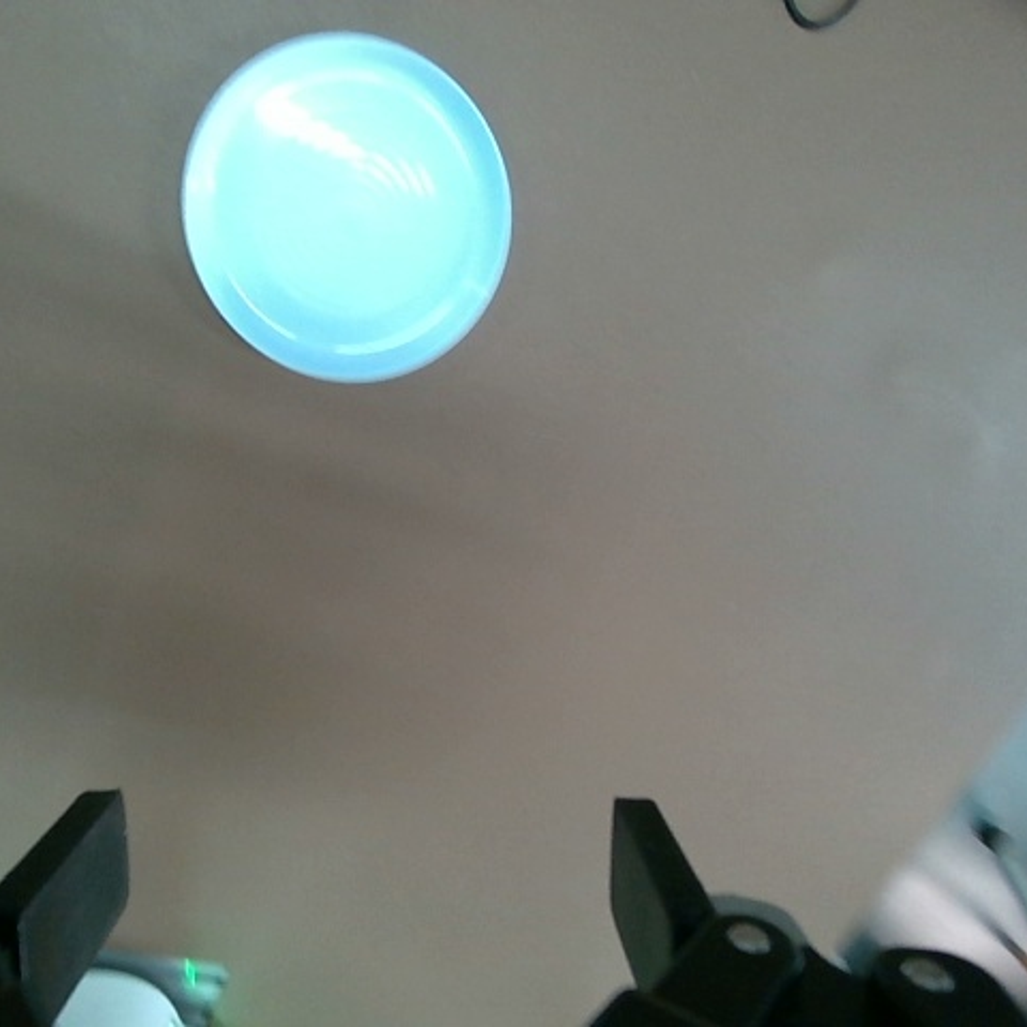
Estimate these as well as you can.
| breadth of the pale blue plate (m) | 0.190 |
